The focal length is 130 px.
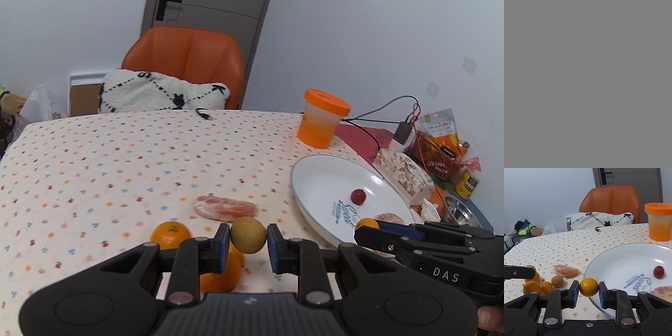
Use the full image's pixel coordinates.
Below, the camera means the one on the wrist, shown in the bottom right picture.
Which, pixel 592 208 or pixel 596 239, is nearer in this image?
pixel 596 239

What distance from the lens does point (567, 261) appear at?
35.6cm

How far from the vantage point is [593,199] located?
3.153 ft

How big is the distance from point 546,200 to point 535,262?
1.60m

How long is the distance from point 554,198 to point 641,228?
60.59 inches

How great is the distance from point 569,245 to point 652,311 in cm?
40.6

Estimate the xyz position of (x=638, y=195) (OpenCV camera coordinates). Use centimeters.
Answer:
(66.4, -74.6, 151.4)

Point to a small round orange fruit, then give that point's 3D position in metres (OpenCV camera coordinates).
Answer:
[588,287], at (0.001, 0.035, 0.125)

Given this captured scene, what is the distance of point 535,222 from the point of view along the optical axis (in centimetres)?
189.2

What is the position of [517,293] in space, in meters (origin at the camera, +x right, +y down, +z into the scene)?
(-0.171, 0.100, 0.270)

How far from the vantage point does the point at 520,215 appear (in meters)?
1.87

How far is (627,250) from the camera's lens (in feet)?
0.96

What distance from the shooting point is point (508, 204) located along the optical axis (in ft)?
5.86

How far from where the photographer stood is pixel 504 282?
31.6 cm

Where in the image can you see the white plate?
[621, 263]

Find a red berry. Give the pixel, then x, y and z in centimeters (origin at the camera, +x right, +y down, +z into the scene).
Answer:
(659,272), at (13.5, 3.8, 22.0)

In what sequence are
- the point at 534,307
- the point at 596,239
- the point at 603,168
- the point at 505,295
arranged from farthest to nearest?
the point at 603,168 > the point at 596,239 > the point at 505,295 > the point at 534,307

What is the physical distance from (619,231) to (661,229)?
172mm

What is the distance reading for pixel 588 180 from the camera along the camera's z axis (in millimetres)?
1516

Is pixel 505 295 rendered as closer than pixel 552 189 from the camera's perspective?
Yes
